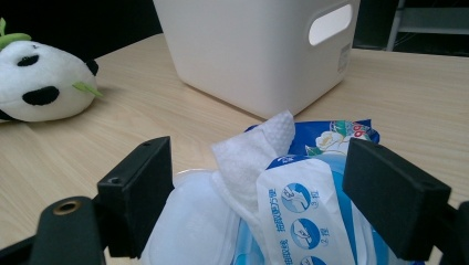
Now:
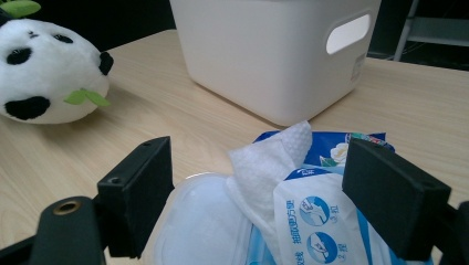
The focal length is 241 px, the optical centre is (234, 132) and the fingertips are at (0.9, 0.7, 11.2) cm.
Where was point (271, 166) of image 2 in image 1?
[254, 157]
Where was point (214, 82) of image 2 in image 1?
[202, 81]
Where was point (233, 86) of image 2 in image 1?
[221, 84]
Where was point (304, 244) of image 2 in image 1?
[288, 232]
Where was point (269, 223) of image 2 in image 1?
[254, 214]
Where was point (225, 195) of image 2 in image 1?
[212, 190]
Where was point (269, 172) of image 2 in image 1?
[252, 163]
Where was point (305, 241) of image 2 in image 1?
[289, 228]
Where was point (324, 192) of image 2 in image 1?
[305, 178]
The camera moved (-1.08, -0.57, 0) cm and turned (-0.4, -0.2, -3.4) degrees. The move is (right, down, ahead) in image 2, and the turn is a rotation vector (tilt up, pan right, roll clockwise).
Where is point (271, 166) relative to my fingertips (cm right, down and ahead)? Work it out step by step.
Match in image 1: (254, 157)
Lens distortion: small
Corrected for the turn = (254, 157) rotated by (0.4, 0.2, 3.4) degrees = (253, 156)
Parallax in x = 253 - 271 = -18 px
Pixels from centre = 253 - 234 = 19 px
Depth = (focal length × move right - pixels from centre × move ahead) / parallax = (241 × (-1.08) - 19 × 0) / (-18) = (-260.28 - 0) / (-18) = -260.28 / (-18) = 14.5 cm
Right of the camera = (x - centre x) × depth / focal length = (271 - 234) × 14.5 / 241 = 2.2 cm
Down from the camera = (y - centre y) × depth / focal length = (166 - 132) × 14.5 / 241 = 2.0 cm
Offset = (right, down, depth) - fingertips = (2.2, 2.0, 14.5) - (0.9, 0.7, 11.2) = (1.3, 1.3, 3.3) cm
Between the fingers? no
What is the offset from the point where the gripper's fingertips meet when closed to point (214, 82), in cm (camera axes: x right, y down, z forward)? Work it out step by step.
Match in image 1: (202, 81)
Lens distortion: small
Corrected for the turn = (202, 81) rotated by (0.4, 0.2, 3.4) degrees = (206, 77)
Parallax in x = 206 - 214 = -8 px, too small to triangulate
Depth by eye ≈ 35.7 cm
Right of the camera = (x - centre x) × depth / focal length = (214 - 234) × 35.7 / 241 = -3.0 cm
Down from the camera = (y - centre y) × depth / focal length = (82 - 132) × 35.7 / 241 = -7.4 cm
Offset = (right, down, depth) - fingertips = (-3.0, -7.4, 35.7) - (0.9, 0.7, 11.2) = (-3.9, -8.1, 24.5) cm
Between the fingers? no
